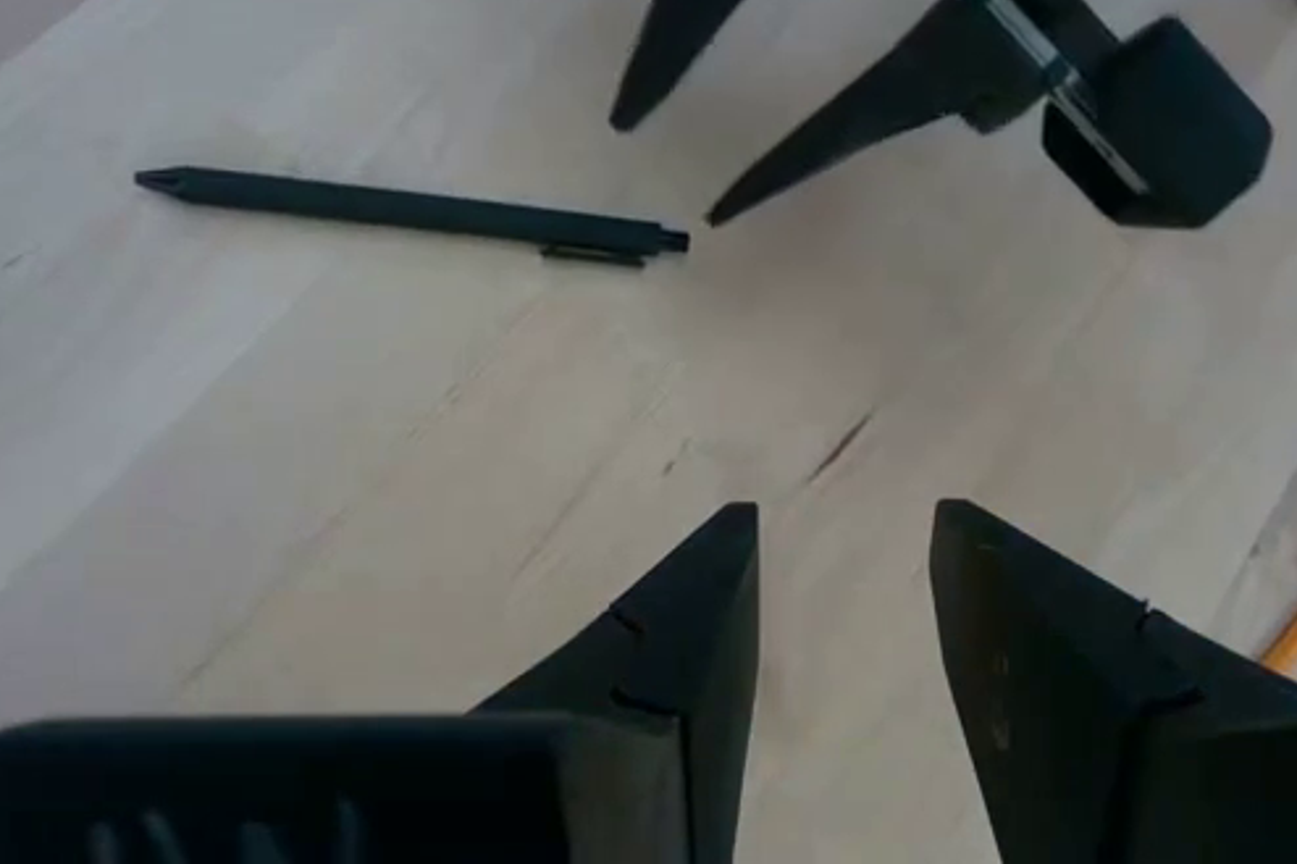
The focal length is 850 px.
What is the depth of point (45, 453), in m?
0.211
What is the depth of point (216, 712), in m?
0.212
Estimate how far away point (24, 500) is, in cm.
20.8
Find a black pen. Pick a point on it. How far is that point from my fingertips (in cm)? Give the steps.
Where the fingertips would meet: at (842, 547), depth ≈ 11.0 cm
Black pen: at (578, 235), depth ≈ 24.5 cm
Ahead = object depth - fingertip depth = 24.5 - 11.0 = 13.5 cm
Right of the fingertips ≈ -6.3 cm
Down from the fingertips ≈ -6.6 cm
Distance = √(ahead² + right² + down²) = √(13.5² + (-6.3)² + (-6.6)²) = 16.3 cm
